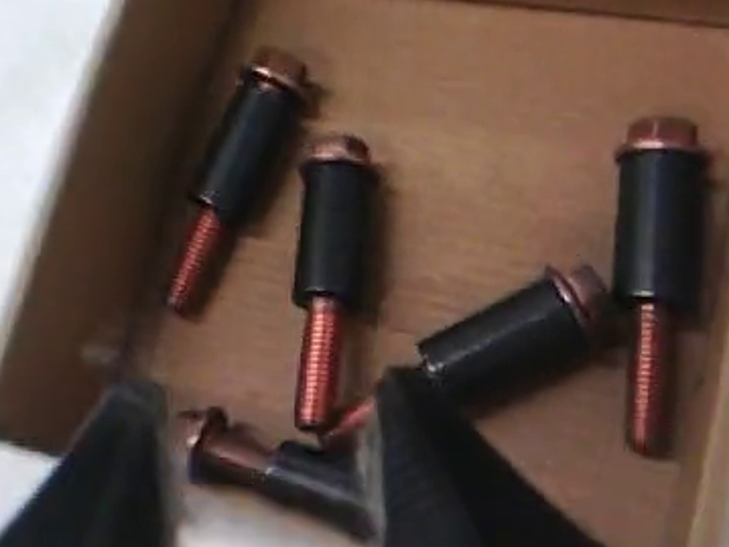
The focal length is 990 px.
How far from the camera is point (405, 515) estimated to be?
11.6 cm

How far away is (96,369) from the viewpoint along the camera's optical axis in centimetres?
31.3

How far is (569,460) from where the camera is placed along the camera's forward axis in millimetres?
279

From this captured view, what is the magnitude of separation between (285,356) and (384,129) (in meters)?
0.080

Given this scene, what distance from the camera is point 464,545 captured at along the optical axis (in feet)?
0.298

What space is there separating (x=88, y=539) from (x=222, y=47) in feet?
0.913

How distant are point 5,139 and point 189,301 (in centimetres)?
10.6

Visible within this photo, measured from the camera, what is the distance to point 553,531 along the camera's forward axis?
91 millimetres

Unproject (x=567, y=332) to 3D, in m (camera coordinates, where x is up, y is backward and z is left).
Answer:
(-0.015, -0.274, -0.053)

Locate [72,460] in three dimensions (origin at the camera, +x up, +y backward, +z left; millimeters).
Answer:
(-19, -102, 30)

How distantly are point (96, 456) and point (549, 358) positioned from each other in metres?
0.190

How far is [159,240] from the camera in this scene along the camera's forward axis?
0.330m

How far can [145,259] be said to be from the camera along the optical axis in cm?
32.7

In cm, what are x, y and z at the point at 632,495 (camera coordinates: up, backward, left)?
(-5.6, -27.4, -6.8)

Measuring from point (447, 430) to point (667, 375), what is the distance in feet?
0.585

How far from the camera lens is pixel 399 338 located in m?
0.295

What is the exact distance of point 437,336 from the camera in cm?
28.4

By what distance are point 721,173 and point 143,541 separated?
0.229 meters
